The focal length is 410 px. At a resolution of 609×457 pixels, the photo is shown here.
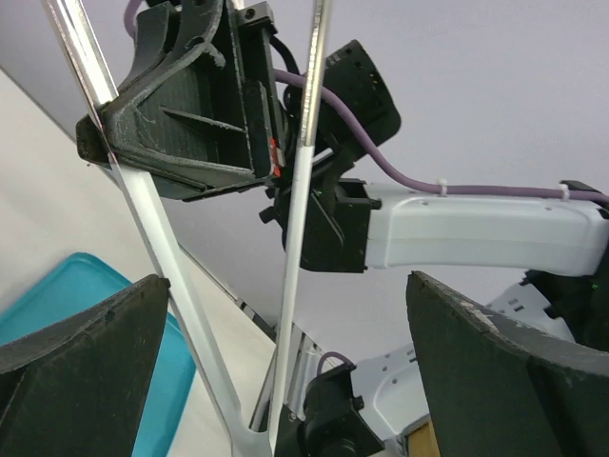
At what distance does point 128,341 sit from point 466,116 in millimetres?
612

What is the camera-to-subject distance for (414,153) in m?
0.638

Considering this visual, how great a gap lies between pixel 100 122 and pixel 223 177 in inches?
2.48

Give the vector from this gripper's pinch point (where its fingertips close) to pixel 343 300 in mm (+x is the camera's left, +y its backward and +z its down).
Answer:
(-74, -579, 108)

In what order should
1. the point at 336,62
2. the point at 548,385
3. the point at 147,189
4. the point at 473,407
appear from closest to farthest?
1. the point at 548,385
2. the point at 473,407
3. the point at 147,189
4. the point at 336,62

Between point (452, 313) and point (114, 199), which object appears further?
point (114, 199)

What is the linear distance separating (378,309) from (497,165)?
304 mm

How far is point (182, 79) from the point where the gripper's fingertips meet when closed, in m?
0.101

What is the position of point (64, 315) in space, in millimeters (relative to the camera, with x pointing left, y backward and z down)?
(232, -387, 84)

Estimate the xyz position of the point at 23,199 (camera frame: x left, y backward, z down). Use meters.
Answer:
(0.316, -0.449, -0.033)

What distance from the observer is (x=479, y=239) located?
12.52 inches

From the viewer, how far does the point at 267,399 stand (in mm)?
544

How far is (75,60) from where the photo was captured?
125 mm

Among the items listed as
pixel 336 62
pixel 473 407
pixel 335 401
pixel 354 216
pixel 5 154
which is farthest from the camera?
pixel 5 154

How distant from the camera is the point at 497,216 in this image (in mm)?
313

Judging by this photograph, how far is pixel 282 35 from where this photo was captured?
61.2 cm

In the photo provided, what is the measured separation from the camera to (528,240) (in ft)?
1.041

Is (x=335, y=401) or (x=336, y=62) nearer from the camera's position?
(x=336, y=62)

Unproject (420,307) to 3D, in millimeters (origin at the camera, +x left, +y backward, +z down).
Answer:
(-37, -135, 26)

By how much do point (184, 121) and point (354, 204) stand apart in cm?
15.7

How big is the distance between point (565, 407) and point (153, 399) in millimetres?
412

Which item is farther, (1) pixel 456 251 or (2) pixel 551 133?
(2) pixel 551 133

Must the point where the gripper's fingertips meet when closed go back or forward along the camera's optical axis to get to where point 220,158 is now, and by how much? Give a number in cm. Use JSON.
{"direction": "forward", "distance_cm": 4.8}

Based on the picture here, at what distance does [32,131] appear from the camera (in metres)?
0.541

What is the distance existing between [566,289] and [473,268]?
0.345 m

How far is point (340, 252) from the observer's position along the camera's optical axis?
30.9 cm

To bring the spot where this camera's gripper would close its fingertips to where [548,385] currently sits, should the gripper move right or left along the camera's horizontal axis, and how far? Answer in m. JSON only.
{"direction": "right", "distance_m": 0.048}
